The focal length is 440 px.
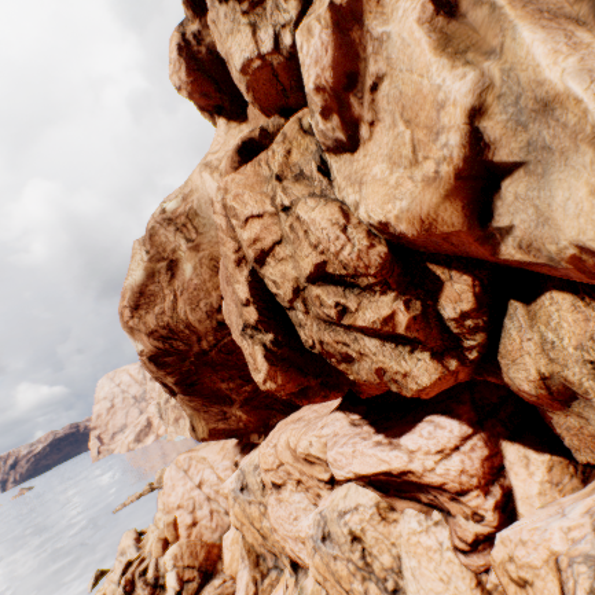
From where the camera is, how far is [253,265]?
1303cm

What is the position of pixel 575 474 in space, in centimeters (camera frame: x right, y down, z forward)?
(811, 523, 1297)

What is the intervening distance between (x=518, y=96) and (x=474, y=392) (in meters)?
10.8

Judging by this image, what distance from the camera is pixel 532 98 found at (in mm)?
6412

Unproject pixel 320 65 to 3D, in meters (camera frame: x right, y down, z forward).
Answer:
(0.43, -4.54, 8.86)

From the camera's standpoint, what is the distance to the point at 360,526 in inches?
694

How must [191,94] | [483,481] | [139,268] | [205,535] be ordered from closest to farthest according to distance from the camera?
[483,481] → [191,94] → [139,268] → [205,535]

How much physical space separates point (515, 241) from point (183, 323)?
19.0 m

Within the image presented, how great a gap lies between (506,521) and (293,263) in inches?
423

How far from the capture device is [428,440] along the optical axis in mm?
14355

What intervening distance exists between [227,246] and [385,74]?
6.46 m

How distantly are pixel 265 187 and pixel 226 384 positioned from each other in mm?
16742

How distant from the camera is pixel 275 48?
1382cm

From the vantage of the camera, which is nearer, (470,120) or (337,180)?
(470,120)

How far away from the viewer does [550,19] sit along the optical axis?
249 inches

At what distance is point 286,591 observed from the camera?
2655 cm

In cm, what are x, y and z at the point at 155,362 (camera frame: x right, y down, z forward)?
(-850, 390, 2582)

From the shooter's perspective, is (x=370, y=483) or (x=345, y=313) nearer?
(x=345, y=313)

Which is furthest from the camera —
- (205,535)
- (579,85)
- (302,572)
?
(205,535)

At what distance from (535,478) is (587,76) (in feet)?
39.0

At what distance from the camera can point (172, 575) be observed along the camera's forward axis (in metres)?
29.5

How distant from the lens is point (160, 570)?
3440cm

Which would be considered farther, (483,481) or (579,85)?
(483,481)
